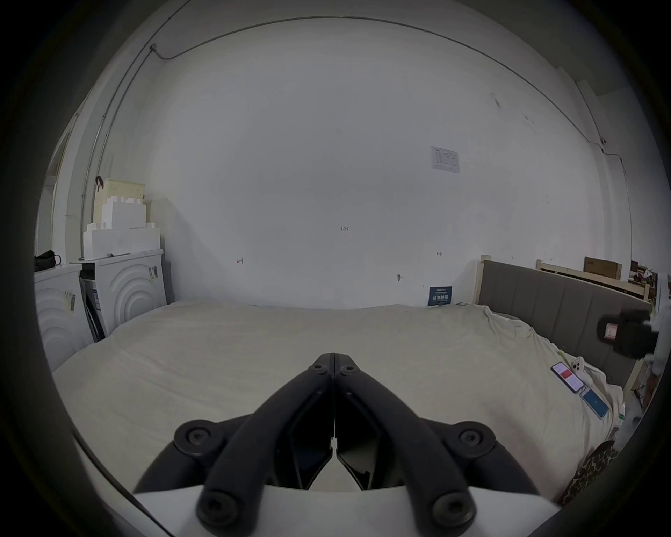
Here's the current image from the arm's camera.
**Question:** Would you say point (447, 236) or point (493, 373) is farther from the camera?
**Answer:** It's point (447, 236).

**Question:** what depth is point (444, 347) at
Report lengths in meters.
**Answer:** Roughly 0.653 metres.

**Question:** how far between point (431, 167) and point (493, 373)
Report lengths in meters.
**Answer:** Approximately 1.170 metres.

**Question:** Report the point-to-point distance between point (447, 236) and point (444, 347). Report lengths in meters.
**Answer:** I'd say 0.763 metres.

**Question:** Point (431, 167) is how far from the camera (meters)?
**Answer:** 1.069 metres or so.

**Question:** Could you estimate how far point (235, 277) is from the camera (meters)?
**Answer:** I'd say 1.158 metres.

